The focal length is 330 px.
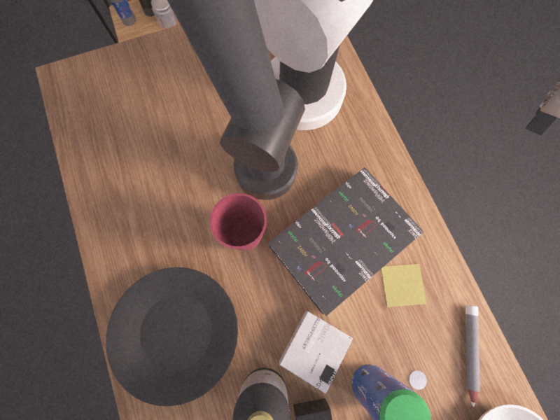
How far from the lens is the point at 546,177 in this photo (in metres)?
1.294

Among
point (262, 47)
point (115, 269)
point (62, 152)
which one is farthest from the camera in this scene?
point (62, 152)

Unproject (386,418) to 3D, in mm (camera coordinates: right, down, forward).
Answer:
(107, 211, 330)

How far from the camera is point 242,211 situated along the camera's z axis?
47.2 centimetres

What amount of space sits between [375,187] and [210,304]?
0.302 metres

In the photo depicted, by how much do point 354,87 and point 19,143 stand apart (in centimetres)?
136.4

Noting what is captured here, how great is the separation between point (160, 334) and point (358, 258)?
0.304 m

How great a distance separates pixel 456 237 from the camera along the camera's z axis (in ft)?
4.025

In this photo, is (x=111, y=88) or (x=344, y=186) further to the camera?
(x=111, y=88)

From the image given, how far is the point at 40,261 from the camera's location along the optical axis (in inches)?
46.38

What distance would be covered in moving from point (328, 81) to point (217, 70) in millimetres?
276

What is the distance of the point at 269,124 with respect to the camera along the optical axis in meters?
0.347

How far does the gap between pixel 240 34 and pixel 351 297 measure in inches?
15.15

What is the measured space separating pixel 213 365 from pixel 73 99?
49.7 cm

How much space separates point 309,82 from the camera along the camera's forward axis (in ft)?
1.559

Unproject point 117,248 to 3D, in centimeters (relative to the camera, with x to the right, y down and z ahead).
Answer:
(-25.0, 6.0, 50.1)

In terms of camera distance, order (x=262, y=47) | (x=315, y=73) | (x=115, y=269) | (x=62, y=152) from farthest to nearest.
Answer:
(x=62, y=152) > (x=115, y=269) > (x=315, y=73) > (x=262, y=47)

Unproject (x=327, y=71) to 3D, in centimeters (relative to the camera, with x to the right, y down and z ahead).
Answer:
(6.8, -19.8, 46.7)

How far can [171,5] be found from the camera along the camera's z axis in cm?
22.2

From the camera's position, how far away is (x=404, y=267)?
1.638ft

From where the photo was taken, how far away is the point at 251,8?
237 millimetres

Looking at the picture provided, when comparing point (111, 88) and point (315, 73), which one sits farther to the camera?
point (111, 88)
